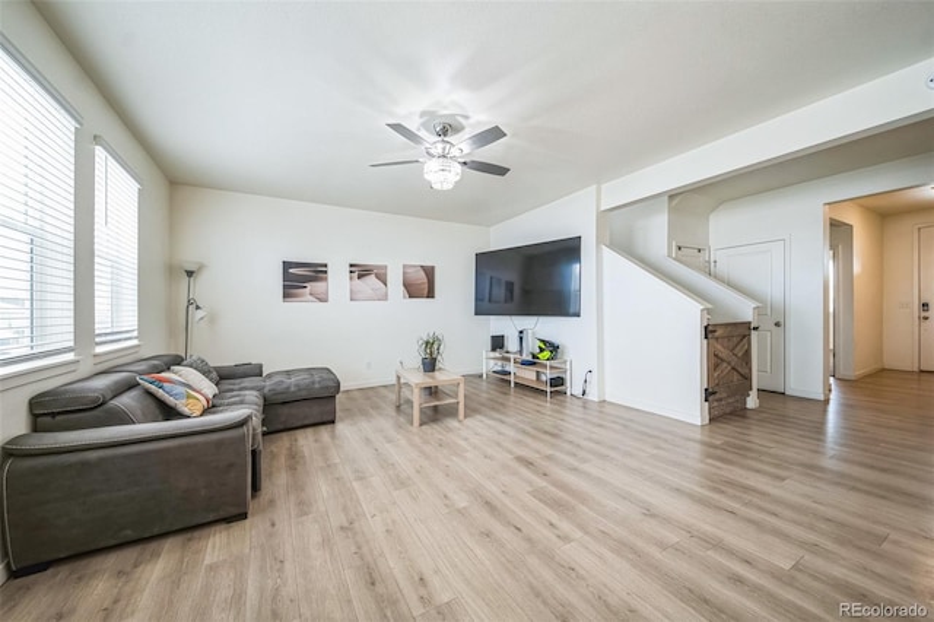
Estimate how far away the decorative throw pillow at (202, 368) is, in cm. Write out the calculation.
Endpoints: (183, 360), (220, 380)
Real size ≈ 41.0 cm
Apparent size = sqrt((220 - 183)^2 + (380 - 360)^2) = 42 px
Focal length ≈ 340 px
Distance = focal length * real size / apparent size = 340 * 41.0 / 42 = 331.9 cm
